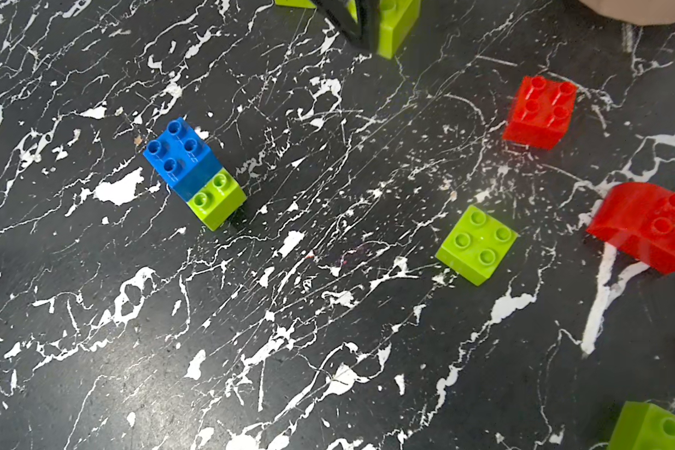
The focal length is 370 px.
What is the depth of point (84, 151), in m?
0.297
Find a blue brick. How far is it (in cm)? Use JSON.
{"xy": [180, 156], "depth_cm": 21.6}
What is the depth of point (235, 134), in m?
0.280
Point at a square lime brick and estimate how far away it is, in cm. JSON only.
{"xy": [657, 445], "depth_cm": 18.1}
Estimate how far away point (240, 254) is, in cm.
25.8
